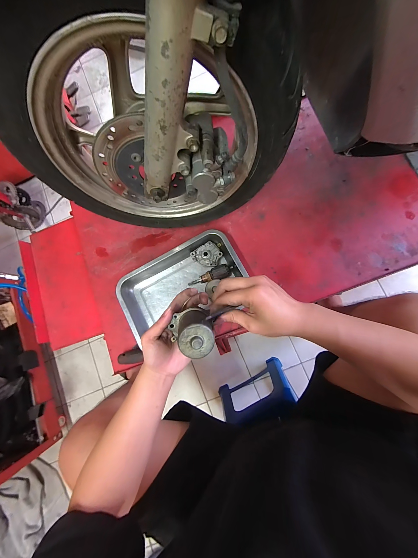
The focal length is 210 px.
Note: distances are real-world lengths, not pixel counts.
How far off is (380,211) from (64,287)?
34.45 inches

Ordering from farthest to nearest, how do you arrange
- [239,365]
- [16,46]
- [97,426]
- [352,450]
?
[239,365] → [97,426] → [352,450] → [16,46]

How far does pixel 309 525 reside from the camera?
179 mm

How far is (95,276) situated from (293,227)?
22.00 inches

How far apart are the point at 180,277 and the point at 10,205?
2.893 feet

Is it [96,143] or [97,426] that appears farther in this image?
[97,426]

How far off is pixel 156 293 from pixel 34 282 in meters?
0.385

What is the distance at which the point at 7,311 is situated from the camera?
837 mm

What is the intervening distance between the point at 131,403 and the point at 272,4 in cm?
50.7

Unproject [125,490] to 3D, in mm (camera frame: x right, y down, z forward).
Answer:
(-121, 308, 299)

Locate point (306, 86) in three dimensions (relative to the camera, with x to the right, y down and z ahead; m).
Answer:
(0.176, -0.347, 0.370)

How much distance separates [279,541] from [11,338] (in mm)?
1124

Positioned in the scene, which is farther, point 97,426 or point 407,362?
point 97,426

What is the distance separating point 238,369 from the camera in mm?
810

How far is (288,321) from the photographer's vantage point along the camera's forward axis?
10.93 inches

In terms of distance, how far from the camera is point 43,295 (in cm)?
60.9

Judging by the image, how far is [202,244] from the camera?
0.533m

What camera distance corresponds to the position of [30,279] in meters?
0.608

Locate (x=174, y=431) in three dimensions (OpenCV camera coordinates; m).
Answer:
(-0.073, 0.325, 0.436)

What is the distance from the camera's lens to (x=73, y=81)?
37.92 inches

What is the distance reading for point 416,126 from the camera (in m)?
0.189

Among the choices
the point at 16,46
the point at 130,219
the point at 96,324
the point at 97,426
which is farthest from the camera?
the point at 96,324

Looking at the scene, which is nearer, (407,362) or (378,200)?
(407,362)
